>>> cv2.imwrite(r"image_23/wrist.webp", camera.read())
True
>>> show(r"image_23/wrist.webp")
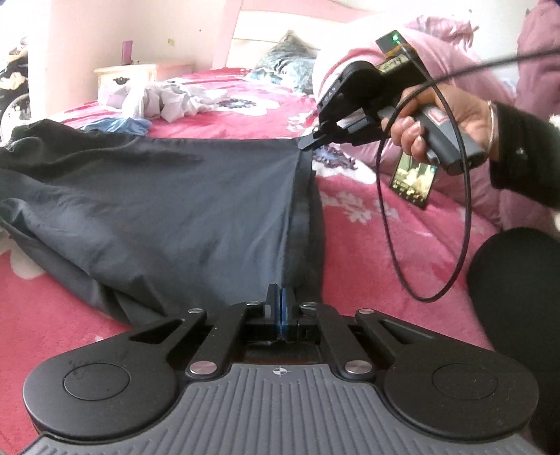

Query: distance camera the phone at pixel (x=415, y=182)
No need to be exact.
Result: 38 centimeters
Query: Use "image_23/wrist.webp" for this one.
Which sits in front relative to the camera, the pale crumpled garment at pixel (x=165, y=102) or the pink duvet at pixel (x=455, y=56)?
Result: The pink duvet
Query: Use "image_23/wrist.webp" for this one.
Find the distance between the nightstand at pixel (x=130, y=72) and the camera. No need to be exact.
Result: 104 centimeters
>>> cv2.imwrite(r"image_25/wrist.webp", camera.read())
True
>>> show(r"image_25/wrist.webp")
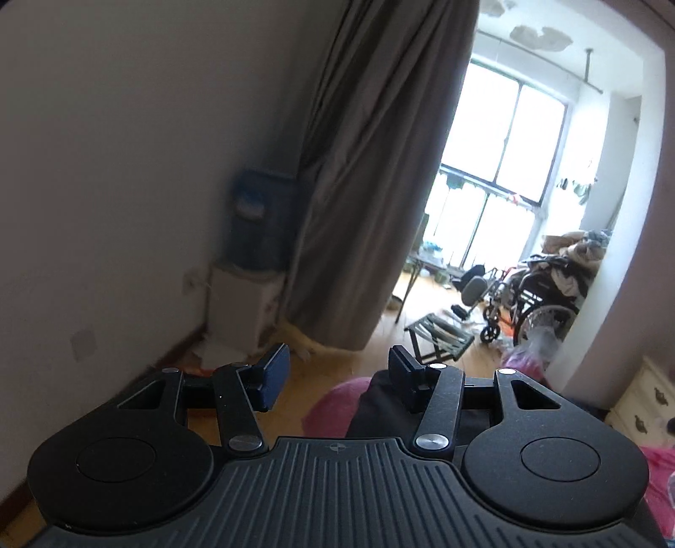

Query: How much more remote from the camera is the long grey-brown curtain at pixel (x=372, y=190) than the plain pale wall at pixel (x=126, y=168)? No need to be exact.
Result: 50 centimeters
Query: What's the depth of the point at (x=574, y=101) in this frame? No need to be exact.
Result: 182 centimeters
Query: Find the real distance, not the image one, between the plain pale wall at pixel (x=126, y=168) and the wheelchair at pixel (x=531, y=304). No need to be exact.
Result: 208 centimeters
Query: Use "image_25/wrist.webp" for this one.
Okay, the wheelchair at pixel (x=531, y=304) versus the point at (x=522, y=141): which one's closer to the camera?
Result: The wheelchair at pixel (x=531, y=304)
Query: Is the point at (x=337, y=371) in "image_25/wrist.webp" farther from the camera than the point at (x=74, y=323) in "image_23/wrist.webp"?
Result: Yes
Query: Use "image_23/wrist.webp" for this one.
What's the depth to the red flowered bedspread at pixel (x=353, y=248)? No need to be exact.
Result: 26 centimeters
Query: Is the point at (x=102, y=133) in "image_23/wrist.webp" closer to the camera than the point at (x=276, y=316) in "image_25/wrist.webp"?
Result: Yes
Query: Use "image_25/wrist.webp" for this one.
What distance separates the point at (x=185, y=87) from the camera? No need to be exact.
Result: 69 centimeters
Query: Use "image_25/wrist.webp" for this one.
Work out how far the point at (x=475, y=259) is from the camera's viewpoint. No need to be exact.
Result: 283 centimeters
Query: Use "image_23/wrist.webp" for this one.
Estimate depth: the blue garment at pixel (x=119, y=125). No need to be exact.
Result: 38 centimeters
